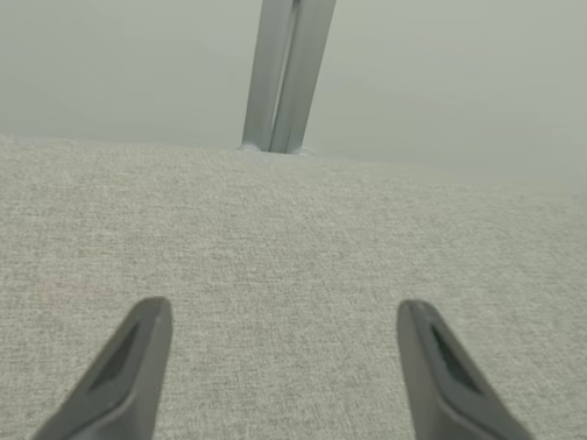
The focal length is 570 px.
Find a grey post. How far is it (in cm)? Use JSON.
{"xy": [295, 14], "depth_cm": 59.8}
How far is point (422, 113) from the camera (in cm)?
69.1
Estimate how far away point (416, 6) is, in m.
0.61
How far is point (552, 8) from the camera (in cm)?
63.8
